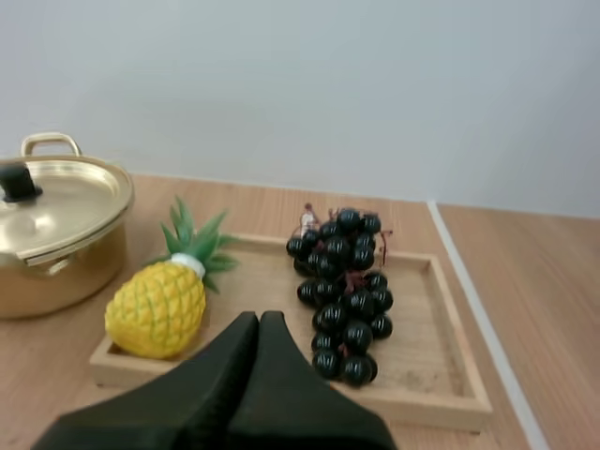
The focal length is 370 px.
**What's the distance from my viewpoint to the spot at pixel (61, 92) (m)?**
It's 0.448m away.

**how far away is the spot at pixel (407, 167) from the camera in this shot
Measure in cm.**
I'd estimate 46.7cm.

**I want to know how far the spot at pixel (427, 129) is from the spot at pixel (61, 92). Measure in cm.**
~45.1cm

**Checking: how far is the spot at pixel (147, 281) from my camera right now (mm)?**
About 239mm.

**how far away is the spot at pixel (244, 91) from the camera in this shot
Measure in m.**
Looks like 0.429m.

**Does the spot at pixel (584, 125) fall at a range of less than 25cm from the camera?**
No.

